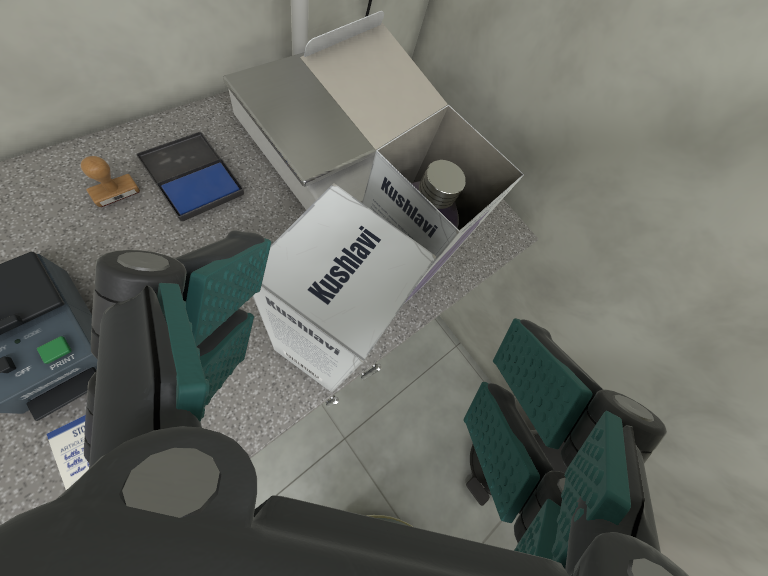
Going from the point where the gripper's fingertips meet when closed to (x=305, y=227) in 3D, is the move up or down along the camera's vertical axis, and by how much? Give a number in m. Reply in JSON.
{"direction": "up", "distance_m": 0.069}

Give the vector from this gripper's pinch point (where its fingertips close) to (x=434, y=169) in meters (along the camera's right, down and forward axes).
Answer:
(0.052, -0.139, 0.211)

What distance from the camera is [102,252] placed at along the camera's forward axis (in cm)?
50.5

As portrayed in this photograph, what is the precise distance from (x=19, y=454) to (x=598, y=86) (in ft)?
3.31

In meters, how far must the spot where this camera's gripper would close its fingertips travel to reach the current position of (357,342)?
0.12

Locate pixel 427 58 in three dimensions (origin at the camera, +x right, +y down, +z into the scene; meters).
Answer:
(0.111, -0.585, 0.877)

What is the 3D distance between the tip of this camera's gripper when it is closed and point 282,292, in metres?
0.14

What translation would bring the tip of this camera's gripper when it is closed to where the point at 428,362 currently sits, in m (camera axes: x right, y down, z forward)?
(0.192, 0.294, 1.333)

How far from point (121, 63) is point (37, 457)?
21.63 inches

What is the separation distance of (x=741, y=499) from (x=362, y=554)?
1.26 meters

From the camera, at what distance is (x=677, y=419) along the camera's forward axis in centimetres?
85.0

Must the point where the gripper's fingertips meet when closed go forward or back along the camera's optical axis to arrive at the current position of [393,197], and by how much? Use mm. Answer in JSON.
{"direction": "forward", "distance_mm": 210}

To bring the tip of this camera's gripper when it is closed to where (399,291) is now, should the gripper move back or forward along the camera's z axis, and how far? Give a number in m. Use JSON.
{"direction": "forward", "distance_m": 0.139}

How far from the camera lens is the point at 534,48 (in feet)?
2.19

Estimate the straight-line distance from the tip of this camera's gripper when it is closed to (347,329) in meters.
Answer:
0.12

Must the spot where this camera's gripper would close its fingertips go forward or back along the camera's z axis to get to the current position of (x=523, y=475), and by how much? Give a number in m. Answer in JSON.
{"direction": "back", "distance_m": 0.026}

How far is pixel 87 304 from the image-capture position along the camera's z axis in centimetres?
47.7

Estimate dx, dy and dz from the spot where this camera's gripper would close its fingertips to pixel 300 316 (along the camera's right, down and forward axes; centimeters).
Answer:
(-5.7, -0.2, 11.9)

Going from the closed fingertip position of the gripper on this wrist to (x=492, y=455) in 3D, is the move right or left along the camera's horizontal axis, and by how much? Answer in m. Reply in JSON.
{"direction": "right", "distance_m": 0.040}

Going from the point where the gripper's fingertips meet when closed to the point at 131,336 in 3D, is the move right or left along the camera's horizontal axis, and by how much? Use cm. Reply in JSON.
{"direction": "left", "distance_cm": 3.9}
